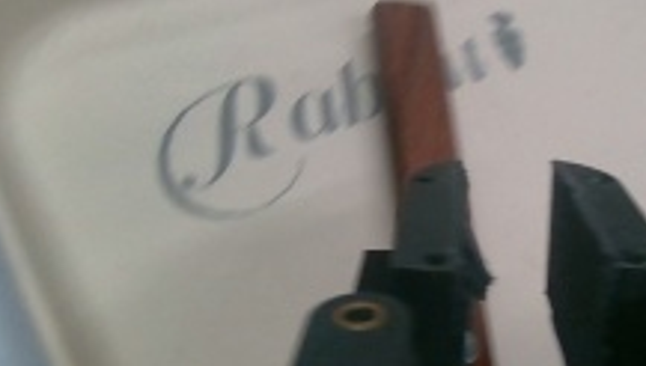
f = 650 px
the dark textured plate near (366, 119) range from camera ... Not visible
the stick near (415, 87) depth (from camera) ... 0.15 m
